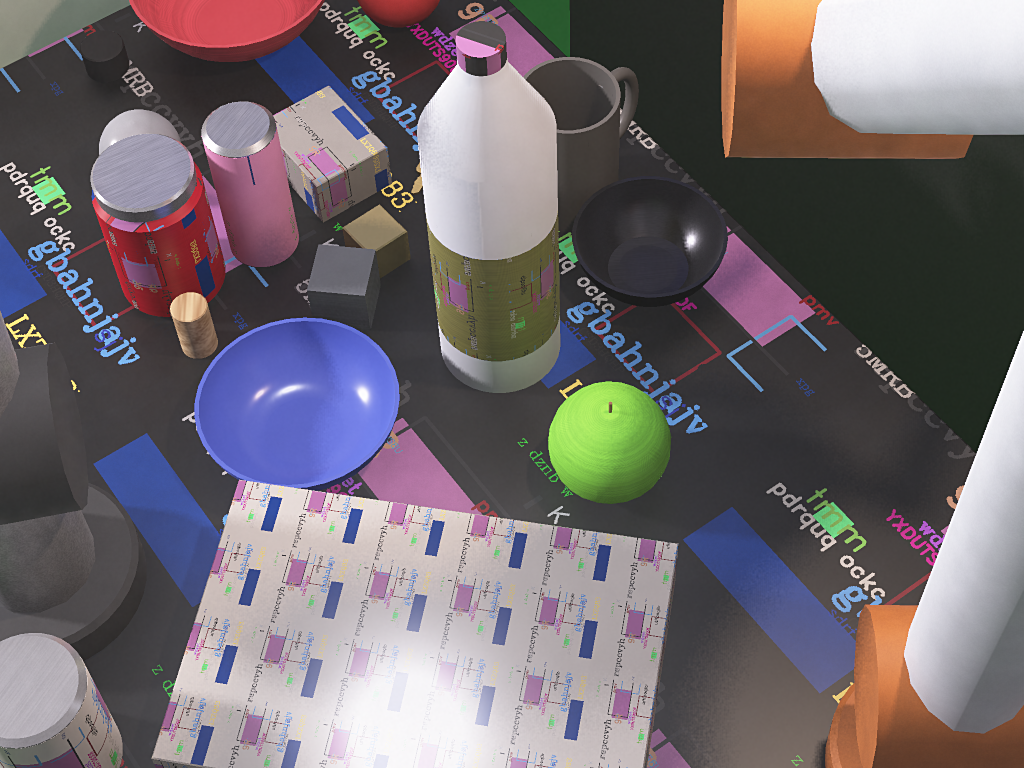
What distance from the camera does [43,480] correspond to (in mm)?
1048

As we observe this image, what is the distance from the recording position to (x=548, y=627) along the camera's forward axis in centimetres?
114.2

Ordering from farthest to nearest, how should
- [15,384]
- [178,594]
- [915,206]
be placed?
[915,206], [178,594], [15,384]

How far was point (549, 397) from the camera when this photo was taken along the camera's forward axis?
1.308 m

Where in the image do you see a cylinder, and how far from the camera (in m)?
[104, 56], 1.479 m

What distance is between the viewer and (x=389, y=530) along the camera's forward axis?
1186mm

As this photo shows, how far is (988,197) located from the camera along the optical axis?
1.477 m

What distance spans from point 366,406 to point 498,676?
25.7cm

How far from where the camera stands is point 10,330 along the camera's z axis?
1358 mm

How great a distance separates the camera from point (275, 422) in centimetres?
129.9

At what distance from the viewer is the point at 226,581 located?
1.168 m

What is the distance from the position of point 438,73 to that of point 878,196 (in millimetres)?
415

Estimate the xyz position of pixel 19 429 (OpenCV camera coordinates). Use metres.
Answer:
(-0.281, 0.026, 1.038)

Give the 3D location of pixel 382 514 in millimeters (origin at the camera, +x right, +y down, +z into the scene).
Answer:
(-85, 86, 1193)

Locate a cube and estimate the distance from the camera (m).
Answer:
(379, 238), 1.351 m

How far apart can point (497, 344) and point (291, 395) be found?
0.528 ft

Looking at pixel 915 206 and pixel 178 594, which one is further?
pixel 915 206

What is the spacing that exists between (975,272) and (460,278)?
547mm

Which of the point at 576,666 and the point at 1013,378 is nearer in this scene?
the point at 1013,378
